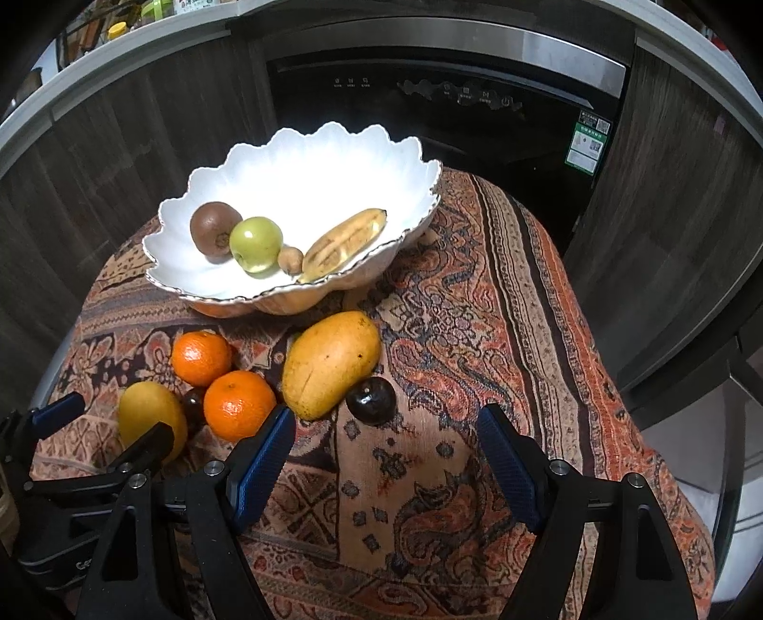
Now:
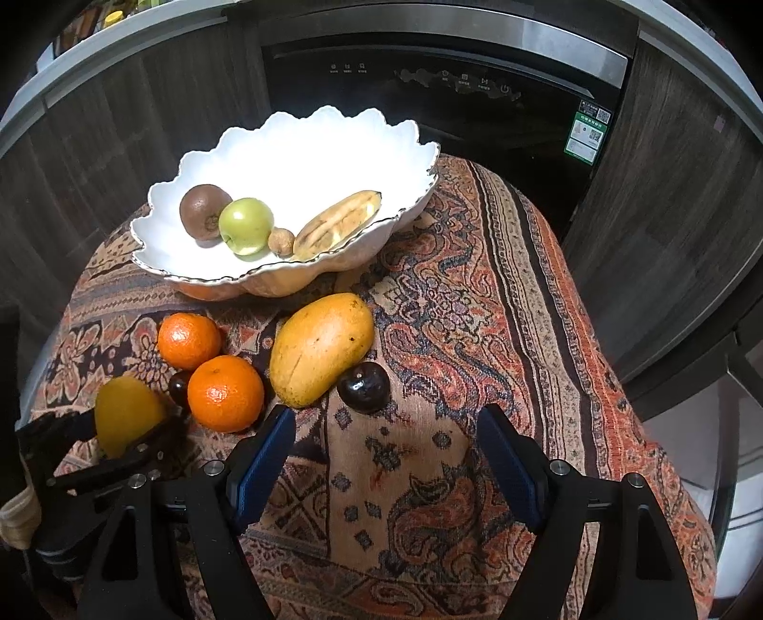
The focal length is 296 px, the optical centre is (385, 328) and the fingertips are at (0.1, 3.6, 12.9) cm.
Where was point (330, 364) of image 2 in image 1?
[339, 379]
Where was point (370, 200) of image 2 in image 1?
[376, 219]
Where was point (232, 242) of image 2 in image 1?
[243, 260]
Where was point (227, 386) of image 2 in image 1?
[242, 400]
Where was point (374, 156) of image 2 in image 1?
[378, 173]
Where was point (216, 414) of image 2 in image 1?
[232, 426]
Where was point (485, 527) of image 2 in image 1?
[486, 531]
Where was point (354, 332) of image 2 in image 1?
[361, 349]
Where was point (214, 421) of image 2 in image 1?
[230, 432]
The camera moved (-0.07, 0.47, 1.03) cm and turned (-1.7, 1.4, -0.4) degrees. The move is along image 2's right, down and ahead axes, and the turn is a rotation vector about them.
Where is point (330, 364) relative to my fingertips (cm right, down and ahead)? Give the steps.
In image 1: (339, 379)
Lens distortion: small
With the camera's turn undone = (339, 379) rotated by (1.7, -1.4, 0.4) degrees = (331, 370)
Parallax in y = 370 - 364 = 6 px, too small to triangulate
Estimated depth ≈ 15.9 cm
Right of the camera = (x - centre x) * depth / focal length = (330 - 385) * 15.9 / 296 = -3.0 cm
Down from the camera = (y - centre y) * depth / focal length = (364 - 328) * 15.9 / 296 = 1.9 cm
Offset = (right, down, depth) - fingertips = (-3.0, 1.9, 15.9) - (0.1, 3.6, 12.9) = (-3.1, -1.7, 3.0) cm
Would the fingertips close on that exact spot? no
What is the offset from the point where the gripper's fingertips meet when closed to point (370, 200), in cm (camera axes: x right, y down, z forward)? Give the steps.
In image 1: (376, 219)
Lens distortion: small
With the camera's turn undone = (376, 219) rotated by (1.7, -1.4, 0.4) degrees = (369, 209)
Parallax in y = 209 - 200 = 9 px, too small to triangulate
Estimated depth ≈ 22.9 cm
Right of the camera ≈ -1.2 cm
Down from the camera ≈ -10.6 cm
Offset = (right, down, depth) - fingertips = (-1.2, -10.6, 22.9) - (0.1, 3.6, 12.9) = (-1.3, -14.2, 10.0) cm
Would the fingertips close on that exact spot? no
